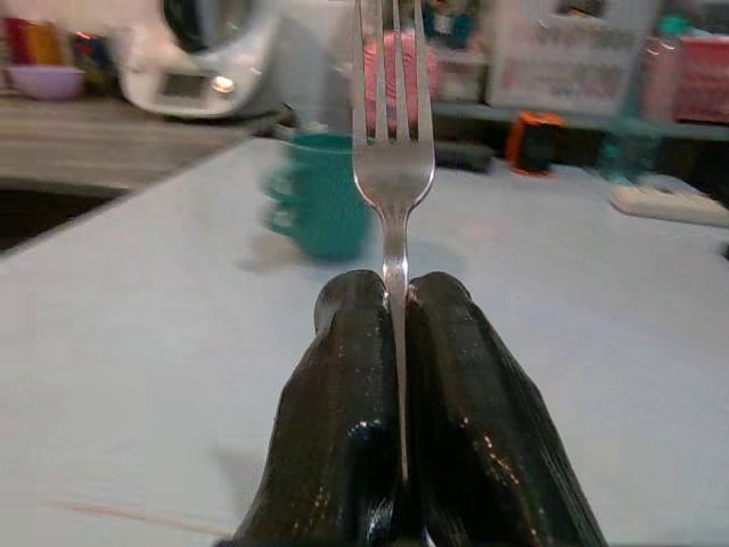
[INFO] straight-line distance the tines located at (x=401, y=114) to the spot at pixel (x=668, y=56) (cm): 73.4
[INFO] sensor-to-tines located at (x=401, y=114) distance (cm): 12.8
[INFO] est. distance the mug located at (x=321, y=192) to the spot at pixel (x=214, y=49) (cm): 72.4
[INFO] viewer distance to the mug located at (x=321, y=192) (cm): 34.6
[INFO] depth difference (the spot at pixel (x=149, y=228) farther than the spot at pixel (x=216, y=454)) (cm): 22.8
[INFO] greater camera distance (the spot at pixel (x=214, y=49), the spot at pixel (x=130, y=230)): spot at pixel (x=214, y=49)
